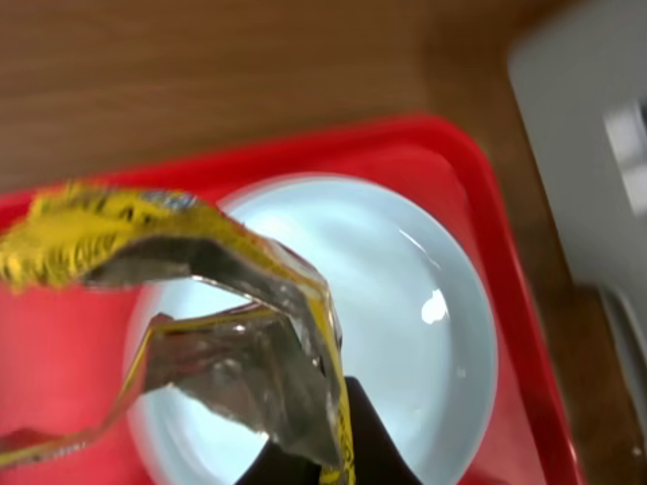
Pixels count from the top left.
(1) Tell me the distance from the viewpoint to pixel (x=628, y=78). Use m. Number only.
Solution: 0.221
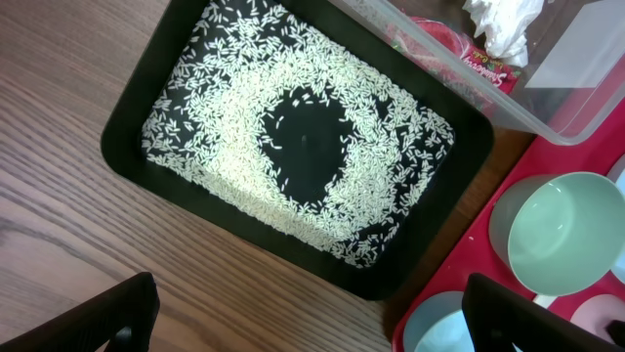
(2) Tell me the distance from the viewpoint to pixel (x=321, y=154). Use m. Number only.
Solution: 0.286
